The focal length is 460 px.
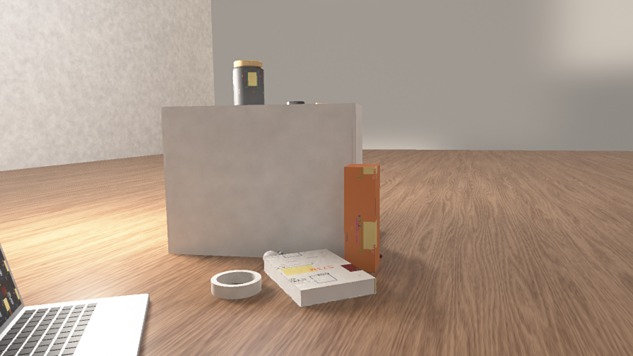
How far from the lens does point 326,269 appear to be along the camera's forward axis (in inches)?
35.93

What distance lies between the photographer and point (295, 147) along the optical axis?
3.477 feet

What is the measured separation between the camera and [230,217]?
110.7 centimetres

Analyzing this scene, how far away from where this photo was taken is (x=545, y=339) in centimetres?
67.4

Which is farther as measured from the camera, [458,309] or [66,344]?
[458,309]

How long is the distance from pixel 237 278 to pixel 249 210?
212 mm

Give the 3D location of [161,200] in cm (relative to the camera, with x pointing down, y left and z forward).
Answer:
(9.5, 66.5, 196.5)

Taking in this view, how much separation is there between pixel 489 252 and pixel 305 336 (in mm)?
619

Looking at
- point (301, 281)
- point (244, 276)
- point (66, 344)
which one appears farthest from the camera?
point (244, 276)

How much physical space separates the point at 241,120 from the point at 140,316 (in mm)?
499

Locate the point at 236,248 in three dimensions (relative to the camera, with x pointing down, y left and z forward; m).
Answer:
(0.171, 0.195, 1.114)

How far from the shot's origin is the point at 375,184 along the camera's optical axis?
961mm

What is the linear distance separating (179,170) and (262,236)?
0.259m

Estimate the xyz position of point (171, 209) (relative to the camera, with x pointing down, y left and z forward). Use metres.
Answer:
(0.078, 0.358, 1.130)

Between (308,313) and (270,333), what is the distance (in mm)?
94

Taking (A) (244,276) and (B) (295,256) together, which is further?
(B) (295,256)

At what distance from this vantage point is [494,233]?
1.315m

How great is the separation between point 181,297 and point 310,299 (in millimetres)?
246

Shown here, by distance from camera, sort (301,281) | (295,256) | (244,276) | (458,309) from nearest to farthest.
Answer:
(458,309) → (301,281) → (244,276) → (295,256)

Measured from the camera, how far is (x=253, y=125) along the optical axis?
1070 millimetres

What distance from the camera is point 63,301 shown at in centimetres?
84.0

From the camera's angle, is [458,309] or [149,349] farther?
[458,309]

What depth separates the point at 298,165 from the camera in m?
1.064
